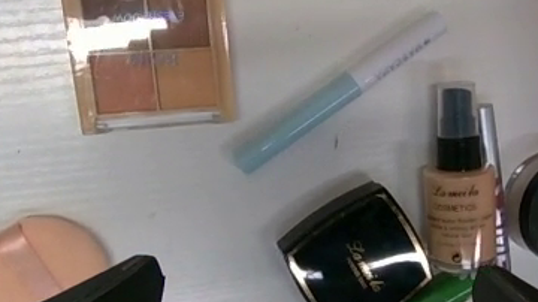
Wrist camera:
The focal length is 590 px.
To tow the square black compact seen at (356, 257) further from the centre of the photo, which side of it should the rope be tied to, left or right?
right
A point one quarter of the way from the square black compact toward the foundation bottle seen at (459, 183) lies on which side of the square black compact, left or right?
right
